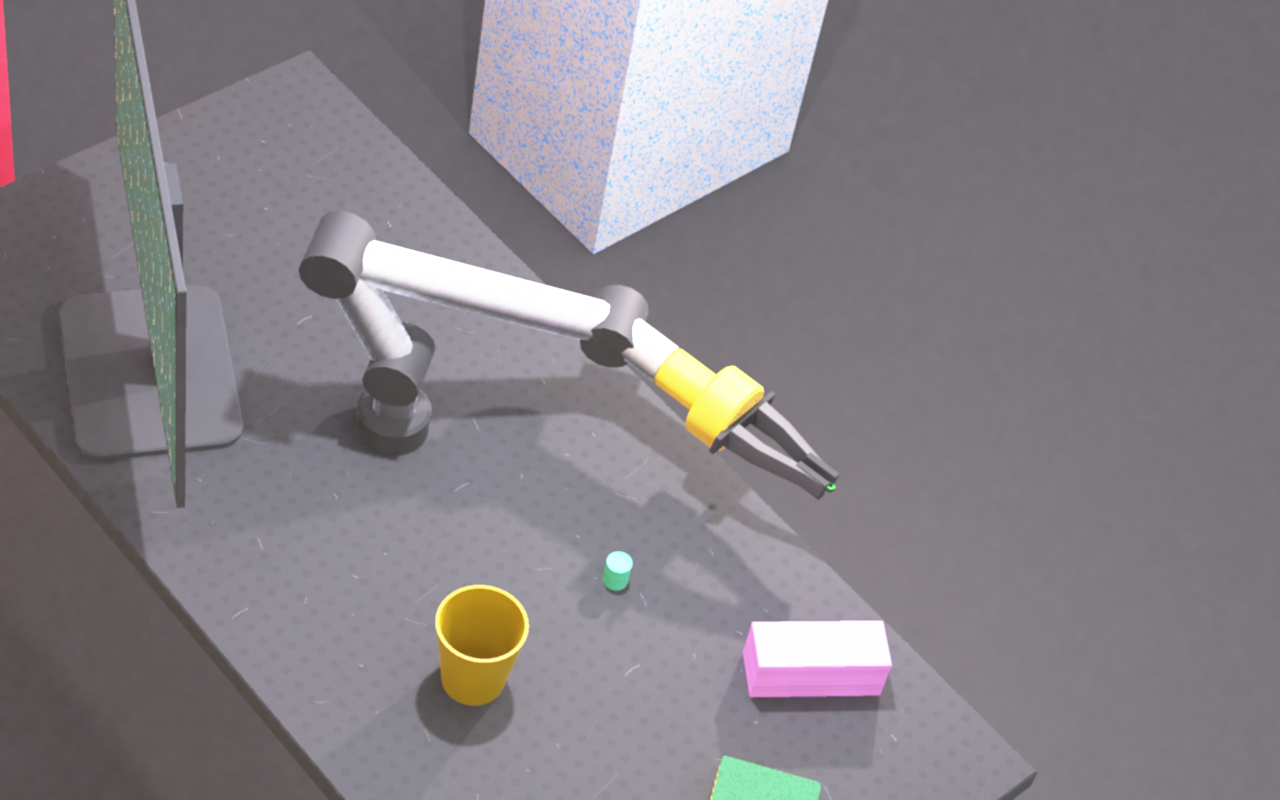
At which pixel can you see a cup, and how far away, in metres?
(479, 642), 2.465 metres

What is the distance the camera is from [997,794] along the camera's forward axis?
2.461 meters

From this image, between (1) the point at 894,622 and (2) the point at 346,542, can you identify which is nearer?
(2) the point at 346,542

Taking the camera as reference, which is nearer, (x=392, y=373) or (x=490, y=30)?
(x=392, y=373)

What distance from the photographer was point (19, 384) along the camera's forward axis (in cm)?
261.3

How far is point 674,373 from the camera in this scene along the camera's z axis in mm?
2582

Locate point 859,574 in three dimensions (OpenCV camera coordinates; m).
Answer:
(0.295, 0.235, 3.400)

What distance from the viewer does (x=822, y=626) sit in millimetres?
2491

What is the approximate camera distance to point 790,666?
96.71 inches

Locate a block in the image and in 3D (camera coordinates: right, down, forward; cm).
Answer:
(816, 659), at (17.2, 25.3, 246.5)

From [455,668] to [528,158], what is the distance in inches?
57.80

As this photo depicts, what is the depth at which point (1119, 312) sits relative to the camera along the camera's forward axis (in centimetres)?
378.3

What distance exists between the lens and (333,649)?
2460mm

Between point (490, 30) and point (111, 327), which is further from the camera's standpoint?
point (490, 30)

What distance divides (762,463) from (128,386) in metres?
0.661

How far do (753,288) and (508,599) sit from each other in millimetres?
1373

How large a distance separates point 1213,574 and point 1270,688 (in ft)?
0.621

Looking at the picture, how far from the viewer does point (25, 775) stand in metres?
3.031

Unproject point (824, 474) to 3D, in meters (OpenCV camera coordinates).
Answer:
(0.187, 0.075, 2.559)
